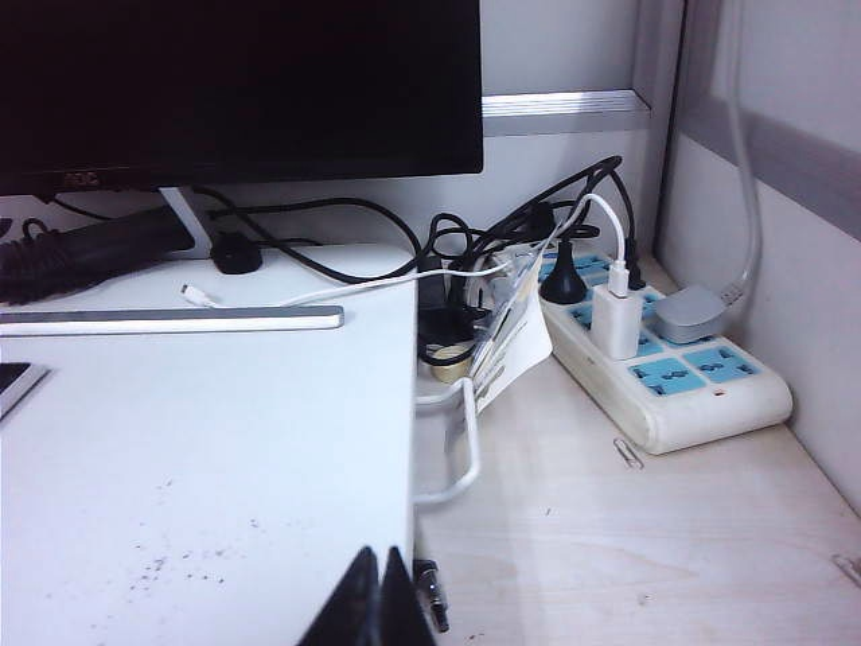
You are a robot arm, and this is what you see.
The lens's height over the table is 0.241 m.
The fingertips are 0.164 m off the table.
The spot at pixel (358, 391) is 0.053 m above the table.
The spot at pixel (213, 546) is 0.053 m above the table.
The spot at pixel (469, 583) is 0.000 m above the table.
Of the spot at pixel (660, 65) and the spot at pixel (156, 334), the spot at pixel (660, 65) is higher.
